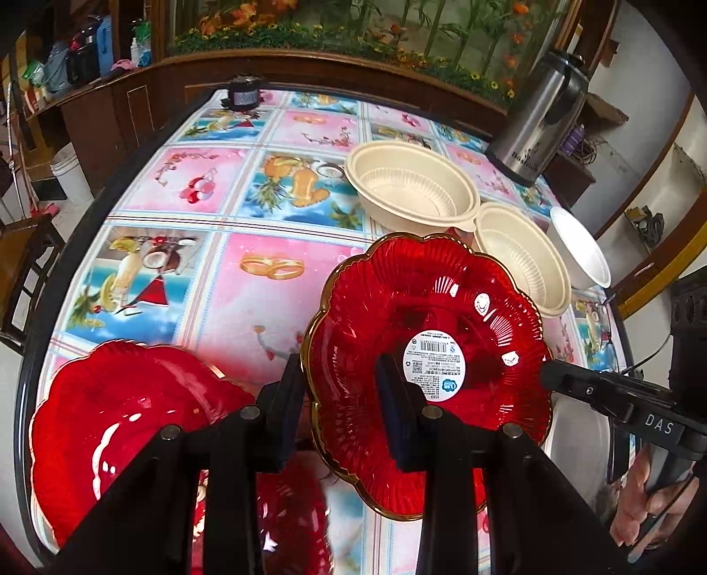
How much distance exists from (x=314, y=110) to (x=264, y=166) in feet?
0.685

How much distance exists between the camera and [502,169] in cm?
42.9

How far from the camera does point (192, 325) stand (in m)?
0.182

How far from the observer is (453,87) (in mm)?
903

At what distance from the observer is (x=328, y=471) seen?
150 millimetres

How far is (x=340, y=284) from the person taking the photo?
133 mm

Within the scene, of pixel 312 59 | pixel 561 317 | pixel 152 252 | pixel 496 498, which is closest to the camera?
pixel 496 498

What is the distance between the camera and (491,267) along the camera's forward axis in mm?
161

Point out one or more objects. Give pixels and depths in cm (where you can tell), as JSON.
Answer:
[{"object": "steel thermos", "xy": [538, 119], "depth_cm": 31.7}, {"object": "red scalloped plate", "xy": [442, 327], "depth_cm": 16.2}, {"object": "white bowl", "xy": [579, 247]}]

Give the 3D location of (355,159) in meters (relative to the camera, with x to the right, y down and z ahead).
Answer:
(0.015, -0.135, 0.259)

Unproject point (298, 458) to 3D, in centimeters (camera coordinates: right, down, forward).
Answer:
(-2.7, 10.8, 15.1)

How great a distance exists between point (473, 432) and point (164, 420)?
16.5 centimetres

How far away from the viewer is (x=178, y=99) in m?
0.871

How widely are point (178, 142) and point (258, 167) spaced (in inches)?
6.01

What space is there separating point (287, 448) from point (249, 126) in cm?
41.5

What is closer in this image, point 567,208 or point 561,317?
point 561,317

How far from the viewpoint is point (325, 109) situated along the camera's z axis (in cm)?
41.1

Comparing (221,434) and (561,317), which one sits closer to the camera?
(221,434)
